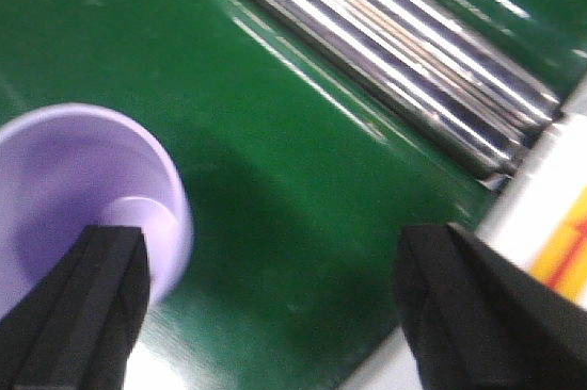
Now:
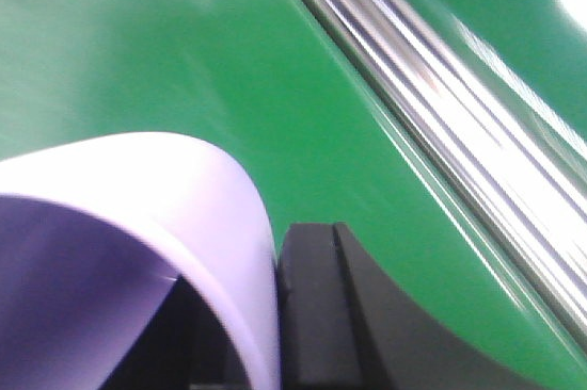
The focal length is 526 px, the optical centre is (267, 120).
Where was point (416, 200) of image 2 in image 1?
out of view
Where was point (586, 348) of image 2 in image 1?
[358, 81]
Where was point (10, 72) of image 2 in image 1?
out of view
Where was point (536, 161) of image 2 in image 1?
out of view
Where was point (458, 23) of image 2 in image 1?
out of view
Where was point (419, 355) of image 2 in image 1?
on the gripper
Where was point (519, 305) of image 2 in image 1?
[285, 59]
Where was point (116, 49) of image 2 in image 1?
out of view
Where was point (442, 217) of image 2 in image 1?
out of view
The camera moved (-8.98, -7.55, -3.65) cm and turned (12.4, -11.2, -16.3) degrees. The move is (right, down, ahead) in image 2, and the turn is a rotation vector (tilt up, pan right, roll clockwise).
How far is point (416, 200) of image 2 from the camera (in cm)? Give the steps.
Same point in image 1: out of view, so can't triangulate
Depth by eye ≈ 37.4 cm
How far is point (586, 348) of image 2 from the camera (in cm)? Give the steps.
Same point in image 1: (358, 81)
Lens distortion: small
Corrected for the turn = (358, 81) rotated by (-12.4, 11.2, 16.3) degrees = (461, 240)
Shift in x = 461 - 586 = -125 px
Pixels from centre = 461 - 267 = 194 px
Depth = (focal length × move right - pixels from centre × move ahead) / shift = (526 × (-8.98) - 194 × (-3.65)) / (-125) = (-4723.48 - (-708.1)) / (-125) = -4015.38 / (-125) = 32.1 cm
